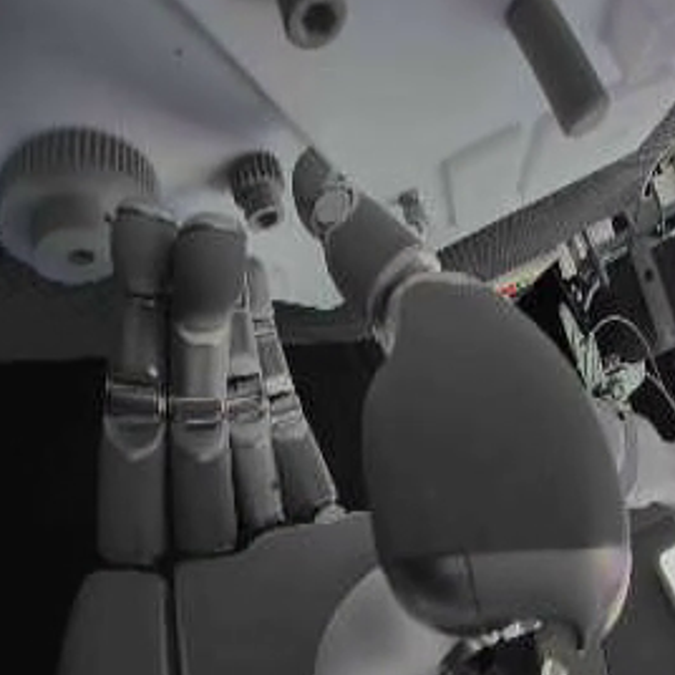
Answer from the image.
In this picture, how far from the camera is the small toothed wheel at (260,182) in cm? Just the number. 12.2
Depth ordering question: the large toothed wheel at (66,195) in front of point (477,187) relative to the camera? Yes
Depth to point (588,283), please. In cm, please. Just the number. 100.1
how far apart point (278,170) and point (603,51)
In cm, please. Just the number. 16.5
